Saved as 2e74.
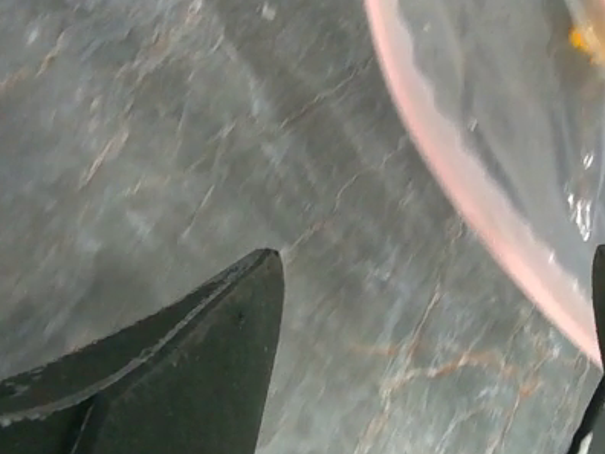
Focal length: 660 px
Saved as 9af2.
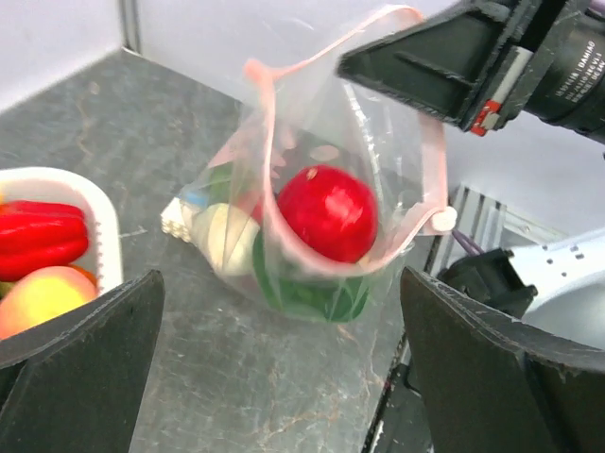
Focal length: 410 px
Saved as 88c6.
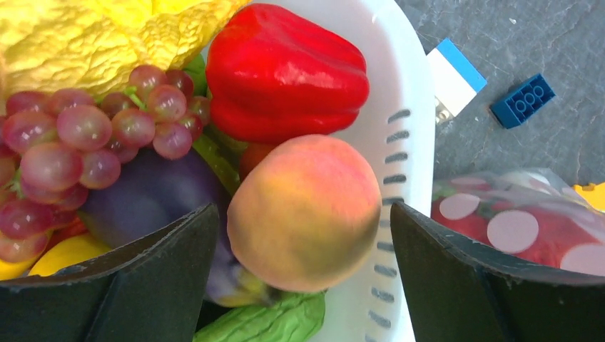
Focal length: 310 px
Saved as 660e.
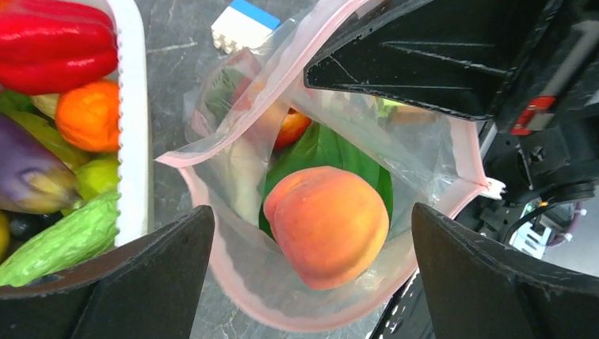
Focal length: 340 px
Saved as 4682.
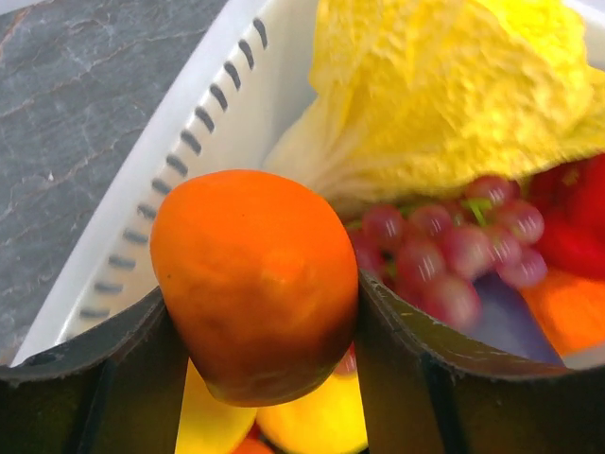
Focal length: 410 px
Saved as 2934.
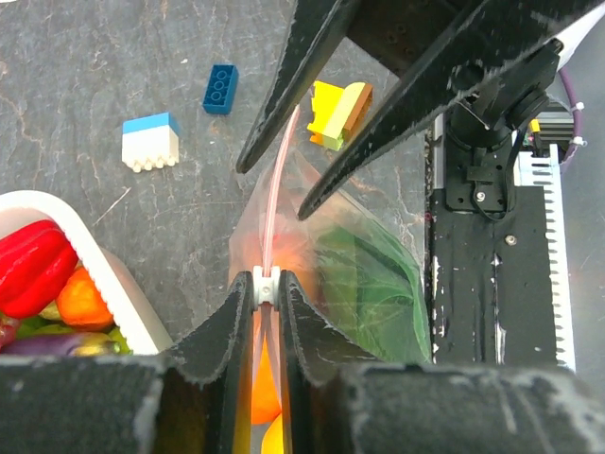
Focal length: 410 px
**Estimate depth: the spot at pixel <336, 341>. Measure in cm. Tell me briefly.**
8.5 centimetres from the camera.

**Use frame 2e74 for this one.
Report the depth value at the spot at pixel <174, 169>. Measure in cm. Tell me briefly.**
Depth: 19.1 centimetres.

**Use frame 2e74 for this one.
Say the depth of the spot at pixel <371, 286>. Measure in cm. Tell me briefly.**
Around 22.8 centimetres.

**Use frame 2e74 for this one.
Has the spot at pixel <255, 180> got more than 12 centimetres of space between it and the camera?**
yes

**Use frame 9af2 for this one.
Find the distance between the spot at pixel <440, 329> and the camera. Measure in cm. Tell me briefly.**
I'd say 11.3 centimetres.

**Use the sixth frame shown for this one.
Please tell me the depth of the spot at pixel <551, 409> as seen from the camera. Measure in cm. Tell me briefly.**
About 3.4 centimetres from the camera.

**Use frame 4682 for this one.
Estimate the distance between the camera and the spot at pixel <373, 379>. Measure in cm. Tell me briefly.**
Maybe 10.9 centimetres.

